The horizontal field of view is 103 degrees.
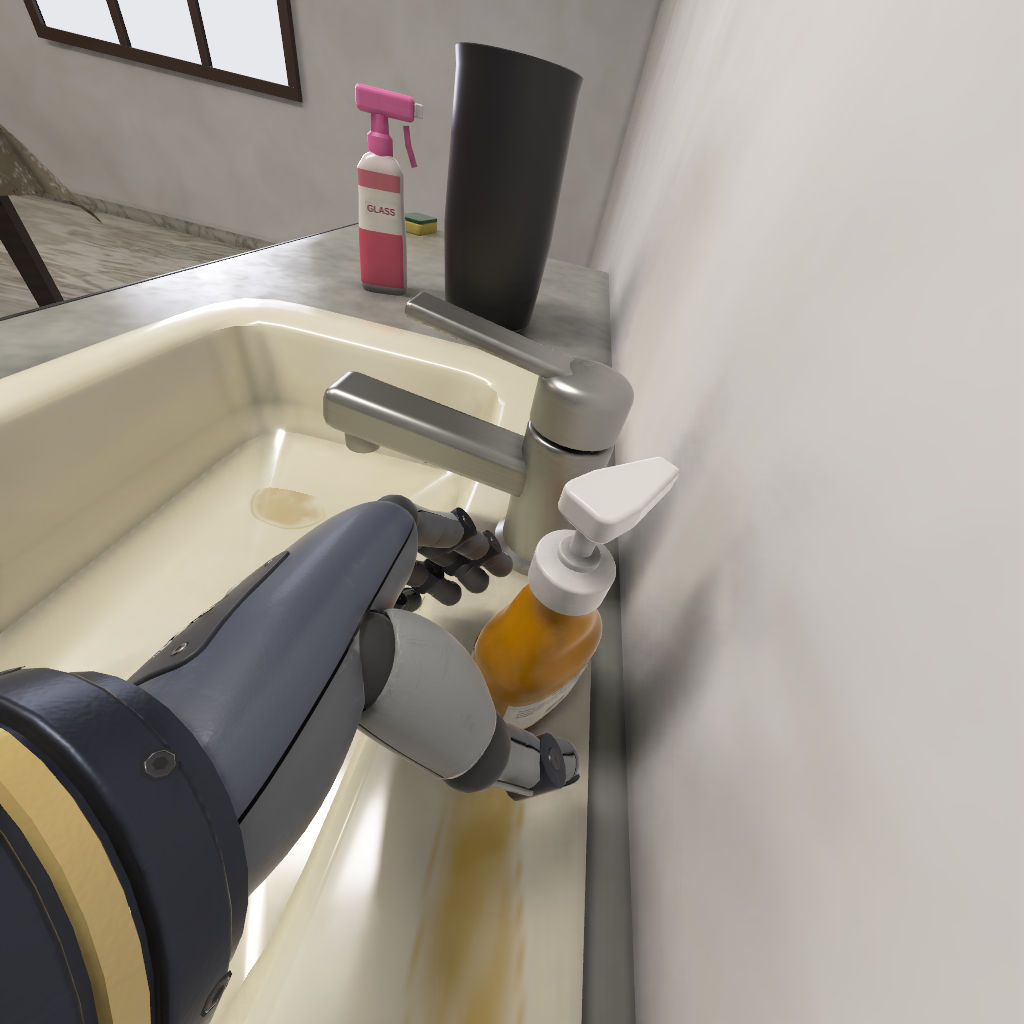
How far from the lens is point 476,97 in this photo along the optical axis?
446 millimetres

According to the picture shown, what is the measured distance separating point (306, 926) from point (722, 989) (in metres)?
0.137

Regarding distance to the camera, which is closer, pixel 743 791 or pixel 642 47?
pixel 743 791

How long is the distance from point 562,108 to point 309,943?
0.700 meters

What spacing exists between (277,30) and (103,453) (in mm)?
3585

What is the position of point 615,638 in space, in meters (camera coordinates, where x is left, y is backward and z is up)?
(-0.068, -0.263, -0.083)

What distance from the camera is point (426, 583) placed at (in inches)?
8.27

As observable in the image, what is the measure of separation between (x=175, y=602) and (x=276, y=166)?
3.776 m

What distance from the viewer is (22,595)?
1.062 ft

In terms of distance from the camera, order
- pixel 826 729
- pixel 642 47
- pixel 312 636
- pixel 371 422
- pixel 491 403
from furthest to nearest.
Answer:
pixel 642 47, pixel 491 403, pixel 371 422, pixel 826 729, pixel 312 636

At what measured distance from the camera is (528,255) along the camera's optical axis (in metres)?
0.546

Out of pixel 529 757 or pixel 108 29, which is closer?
pixel 529 757

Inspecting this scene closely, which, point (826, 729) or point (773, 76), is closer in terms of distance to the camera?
point (826, 729)

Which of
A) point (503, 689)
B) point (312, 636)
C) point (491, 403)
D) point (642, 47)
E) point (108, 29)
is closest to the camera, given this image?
point (312, 636)

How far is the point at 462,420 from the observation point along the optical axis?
24.4 cm

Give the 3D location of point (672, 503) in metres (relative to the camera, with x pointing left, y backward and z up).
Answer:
(-0.094, -0.236, 0.005)

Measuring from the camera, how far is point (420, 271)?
78.5 centimetres

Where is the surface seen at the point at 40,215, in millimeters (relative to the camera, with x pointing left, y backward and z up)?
(3429, -2923, 2156)

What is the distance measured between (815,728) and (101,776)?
0.140m

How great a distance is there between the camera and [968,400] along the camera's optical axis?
0.283 ft

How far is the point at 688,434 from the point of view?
0.238 metres

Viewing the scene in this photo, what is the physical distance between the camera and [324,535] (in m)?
0.108

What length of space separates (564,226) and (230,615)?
11.065 ft
